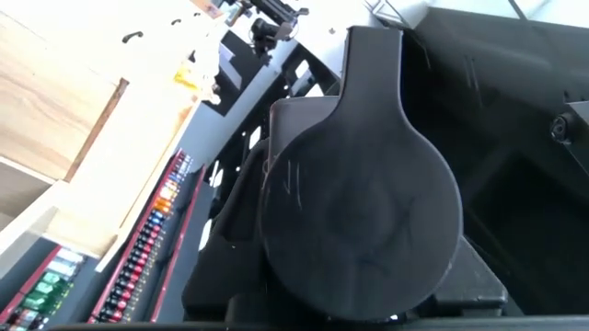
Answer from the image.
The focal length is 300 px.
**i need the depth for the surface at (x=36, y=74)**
About 53.9 centimetres.

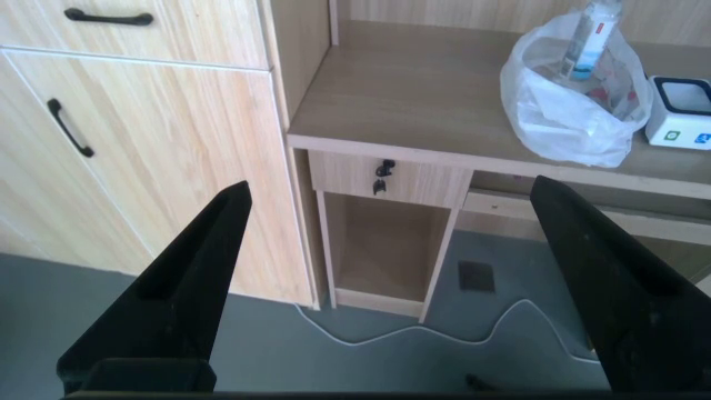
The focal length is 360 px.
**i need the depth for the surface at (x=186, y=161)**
About 58.5 centimetres.

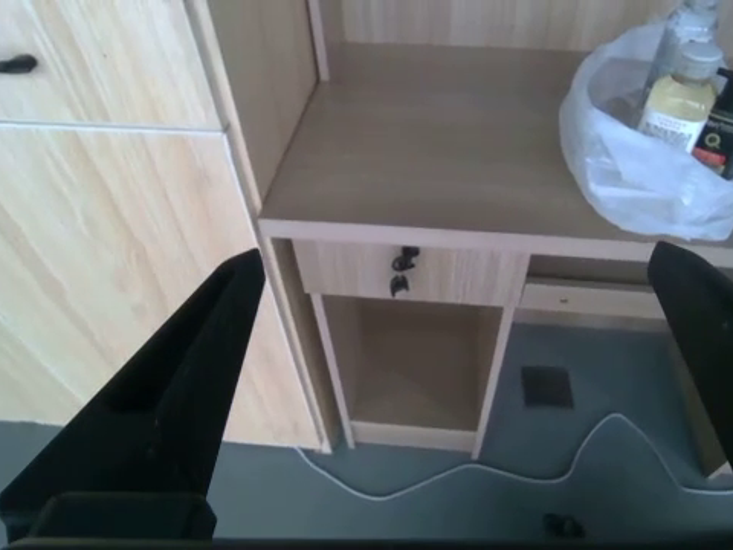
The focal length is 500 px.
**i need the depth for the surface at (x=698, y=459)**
About 85.2 centimetres.

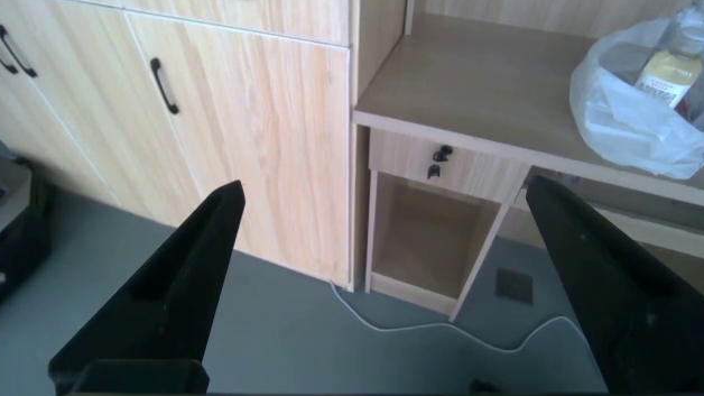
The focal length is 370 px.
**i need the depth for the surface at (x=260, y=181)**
About 74.1 centimetres.

